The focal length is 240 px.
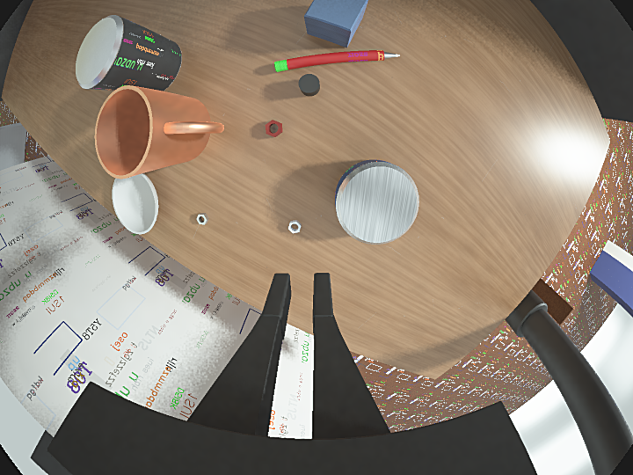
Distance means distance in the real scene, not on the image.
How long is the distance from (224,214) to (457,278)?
32.3 centimetres

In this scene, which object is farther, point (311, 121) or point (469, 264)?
point (469, 264)

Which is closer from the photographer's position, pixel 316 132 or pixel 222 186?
pixel 316 132

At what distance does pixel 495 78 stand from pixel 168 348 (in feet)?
2.48

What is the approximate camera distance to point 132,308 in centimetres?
43.2

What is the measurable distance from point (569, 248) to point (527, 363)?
1344 millimetres

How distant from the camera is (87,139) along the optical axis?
22.0 cm

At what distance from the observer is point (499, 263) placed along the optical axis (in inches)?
10.97

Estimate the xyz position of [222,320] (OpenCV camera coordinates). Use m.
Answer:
(-0.261, 0.231, 0.591)

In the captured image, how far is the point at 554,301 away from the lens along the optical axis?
81.5 centimetres

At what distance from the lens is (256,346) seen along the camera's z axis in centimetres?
7.6

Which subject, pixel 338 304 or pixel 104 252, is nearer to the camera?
pixel 338 304

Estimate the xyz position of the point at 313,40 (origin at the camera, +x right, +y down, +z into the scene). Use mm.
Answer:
(-3, -204, 184)

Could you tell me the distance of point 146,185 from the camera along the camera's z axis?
0.810 ft

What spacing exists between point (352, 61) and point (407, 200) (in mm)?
152

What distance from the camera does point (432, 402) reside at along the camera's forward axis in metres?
1.54

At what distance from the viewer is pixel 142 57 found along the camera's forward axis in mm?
129
